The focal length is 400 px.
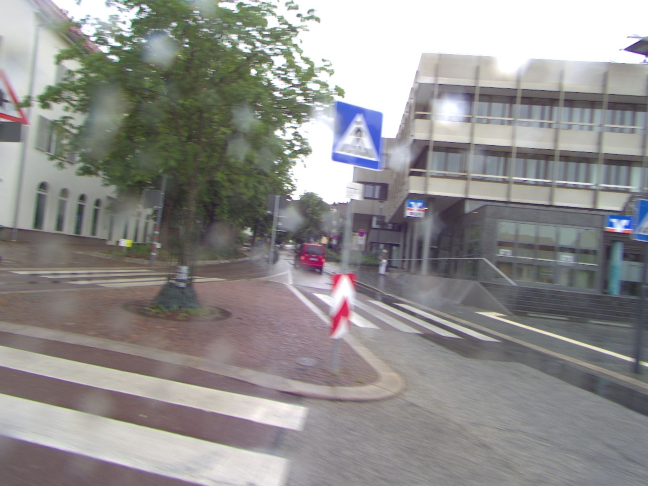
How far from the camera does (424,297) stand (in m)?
17.6

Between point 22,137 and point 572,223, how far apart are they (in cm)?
2717

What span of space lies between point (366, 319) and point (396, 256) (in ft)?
121

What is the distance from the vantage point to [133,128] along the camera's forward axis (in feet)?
26.3

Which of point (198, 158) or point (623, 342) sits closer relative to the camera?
point (198, 158)

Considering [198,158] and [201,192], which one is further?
[201,192]

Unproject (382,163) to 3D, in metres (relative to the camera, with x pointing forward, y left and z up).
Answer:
(5.19, -0.76, 0.98)

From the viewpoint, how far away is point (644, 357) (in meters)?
8.89

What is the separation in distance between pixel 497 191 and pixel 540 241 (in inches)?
201

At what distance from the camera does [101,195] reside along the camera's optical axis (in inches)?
1009

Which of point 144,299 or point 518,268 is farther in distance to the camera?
point 518,268

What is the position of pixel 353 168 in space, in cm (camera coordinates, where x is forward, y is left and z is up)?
(499, -37, 88)

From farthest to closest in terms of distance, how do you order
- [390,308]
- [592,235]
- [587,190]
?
[587,190] → [592,235] → [390,308]

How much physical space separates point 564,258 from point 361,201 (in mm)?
27742

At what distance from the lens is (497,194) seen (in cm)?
2495

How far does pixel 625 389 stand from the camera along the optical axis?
667 cm

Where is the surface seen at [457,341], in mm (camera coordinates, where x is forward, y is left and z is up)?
(8848, -2955, -2087)

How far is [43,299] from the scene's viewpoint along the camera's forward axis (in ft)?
22.6

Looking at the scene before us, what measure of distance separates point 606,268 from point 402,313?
50.9ft

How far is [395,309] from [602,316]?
7348mm

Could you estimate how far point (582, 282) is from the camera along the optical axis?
20727 mm

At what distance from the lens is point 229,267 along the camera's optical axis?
2261 centimetres

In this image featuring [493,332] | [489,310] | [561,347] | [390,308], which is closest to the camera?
[561,347]
